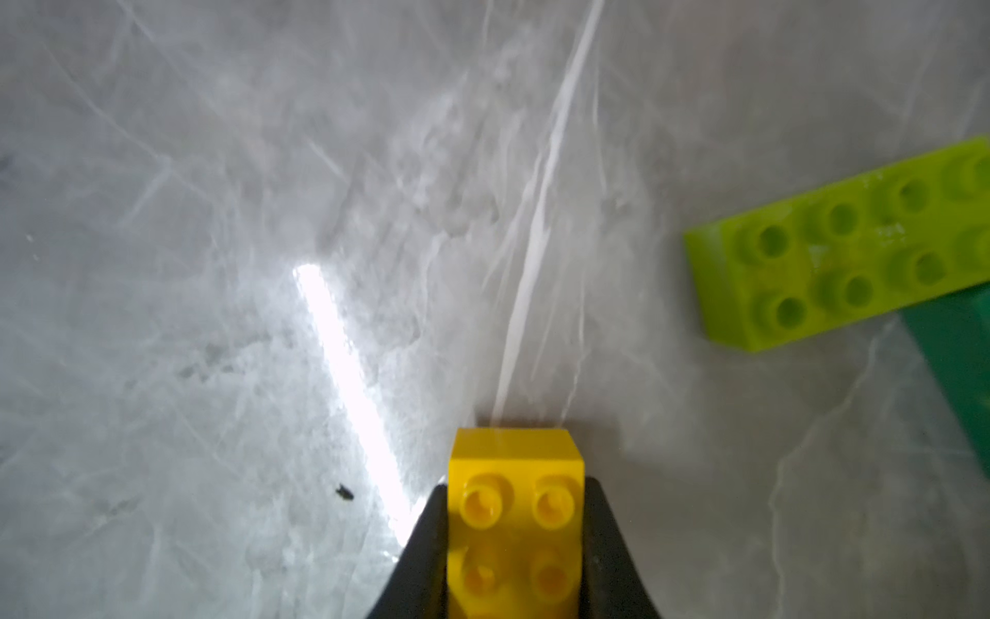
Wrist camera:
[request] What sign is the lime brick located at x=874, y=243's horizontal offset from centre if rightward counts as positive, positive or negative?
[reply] positive
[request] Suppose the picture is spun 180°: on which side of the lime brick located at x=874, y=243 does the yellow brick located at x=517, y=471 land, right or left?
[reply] right
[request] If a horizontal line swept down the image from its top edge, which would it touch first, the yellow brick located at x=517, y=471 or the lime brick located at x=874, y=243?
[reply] the lime brick
